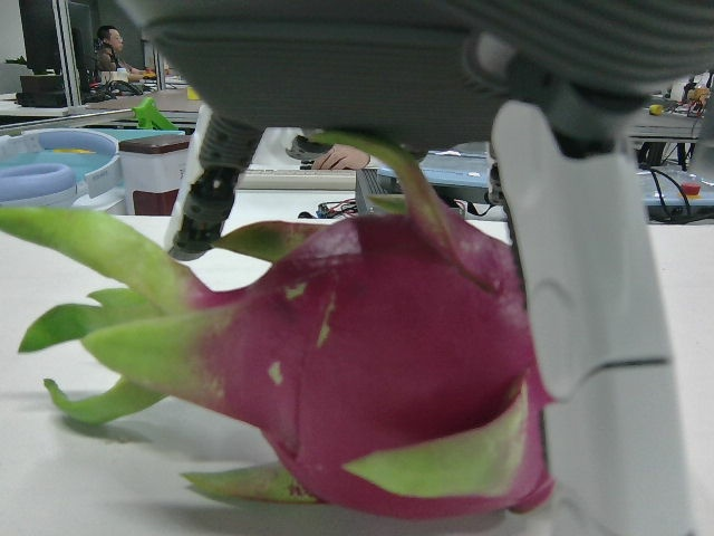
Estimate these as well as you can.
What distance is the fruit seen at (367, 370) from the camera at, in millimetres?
133
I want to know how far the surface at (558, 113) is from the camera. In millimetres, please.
68
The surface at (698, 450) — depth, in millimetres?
218
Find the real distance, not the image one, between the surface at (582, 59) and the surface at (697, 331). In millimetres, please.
319
